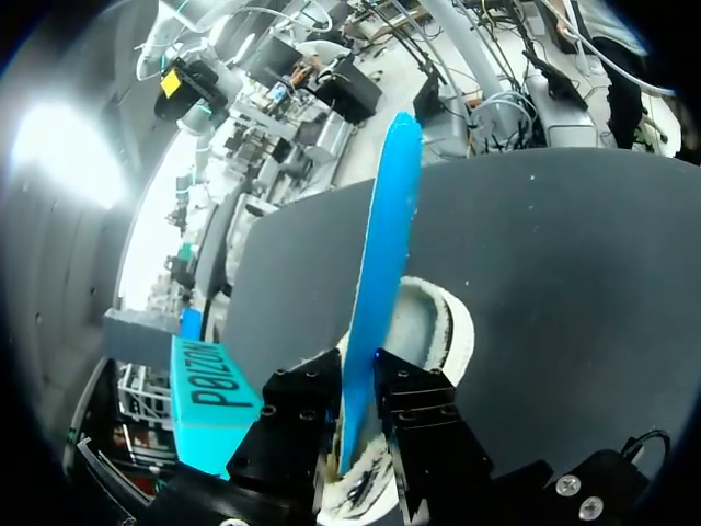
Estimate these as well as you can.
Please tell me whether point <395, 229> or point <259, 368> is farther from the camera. point <259, 368>
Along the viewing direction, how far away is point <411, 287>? 14.8 cm
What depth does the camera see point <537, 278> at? 12.7 cm
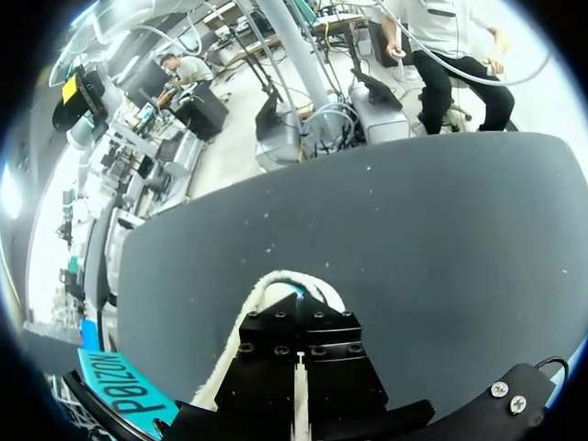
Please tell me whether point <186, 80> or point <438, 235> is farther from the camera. point <186, 80>
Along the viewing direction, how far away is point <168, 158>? 149.3 cm
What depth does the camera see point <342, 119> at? 86.8 cm
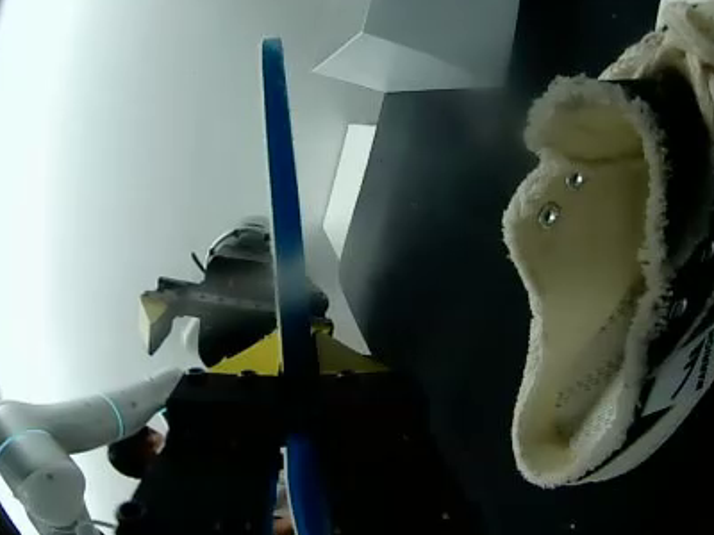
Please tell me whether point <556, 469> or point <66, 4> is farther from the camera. point <66, 4>
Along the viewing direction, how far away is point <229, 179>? 140.6 cm
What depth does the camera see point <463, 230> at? 34.3 cm
